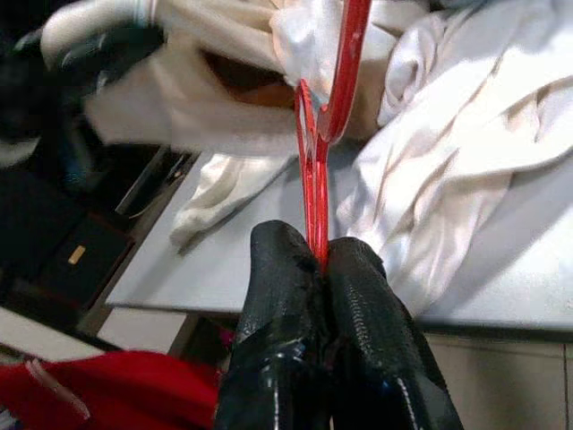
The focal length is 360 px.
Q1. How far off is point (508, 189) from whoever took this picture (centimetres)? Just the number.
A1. 17.2

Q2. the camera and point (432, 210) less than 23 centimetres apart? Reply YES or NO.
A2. YES.

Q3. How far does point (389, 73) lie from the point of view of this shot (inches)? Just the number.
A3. 9.4

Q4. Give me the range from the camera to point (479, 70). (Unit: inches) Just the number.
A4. 7.9

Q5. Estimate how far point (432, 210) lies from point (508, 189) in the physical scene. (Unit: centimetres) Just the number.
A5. 4.0

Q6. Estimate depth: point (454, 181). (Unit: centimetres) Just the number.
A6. 16.9

